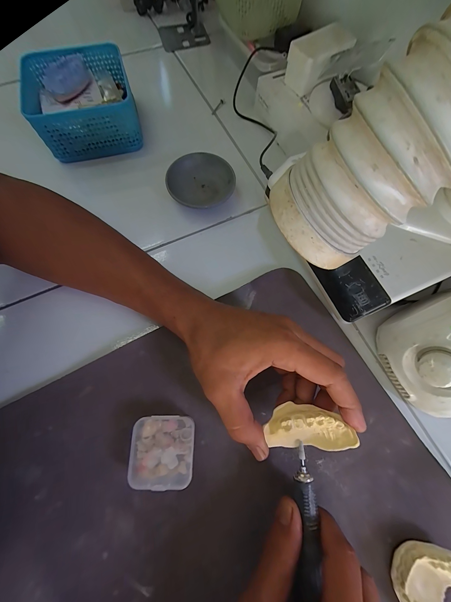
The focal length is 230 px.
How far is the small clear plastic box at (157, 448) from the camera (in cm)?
21.3
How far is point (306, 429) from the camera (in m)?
0.177
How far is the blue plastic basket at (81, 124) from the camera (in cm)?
33.1
